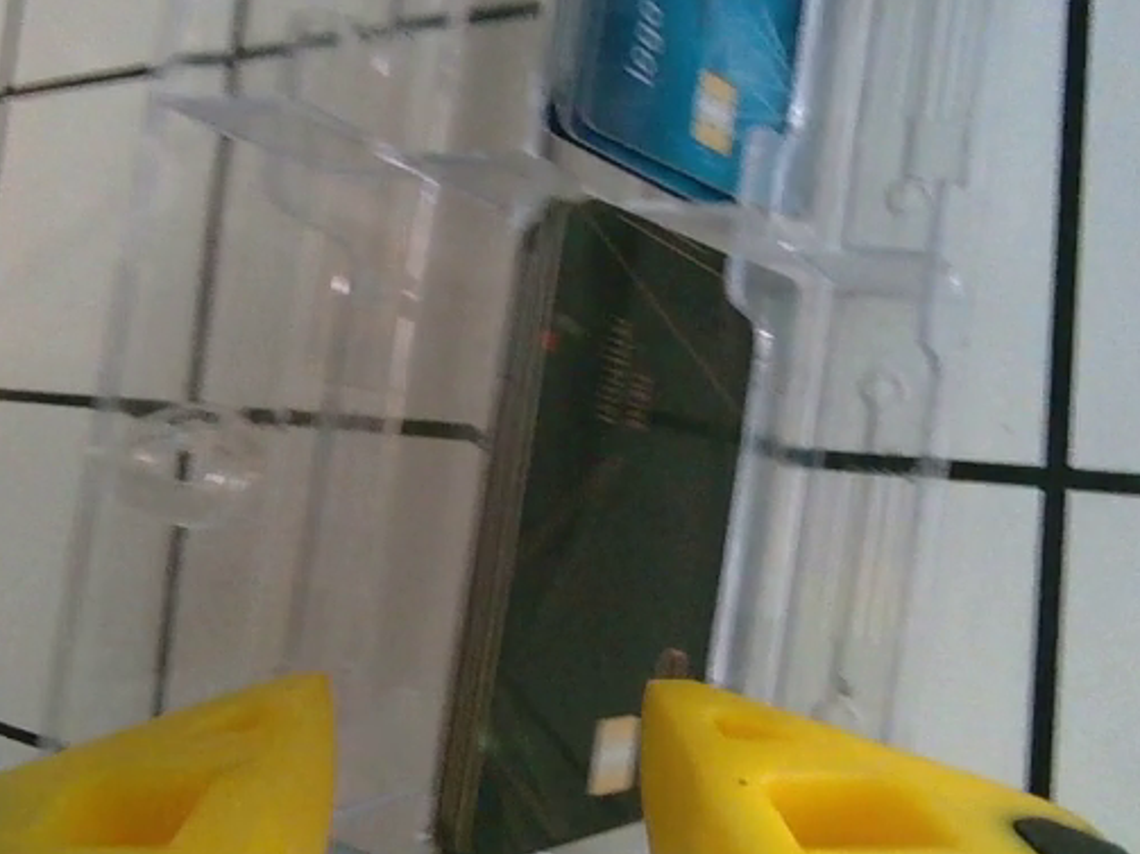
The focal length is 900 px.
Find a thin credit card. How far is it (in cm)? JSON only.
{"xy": [622, 406], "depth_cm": 12.4}
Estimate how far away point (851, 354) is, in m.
0.17
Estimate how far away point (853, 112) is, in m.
0.17
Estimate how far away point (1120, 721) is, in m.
0.15
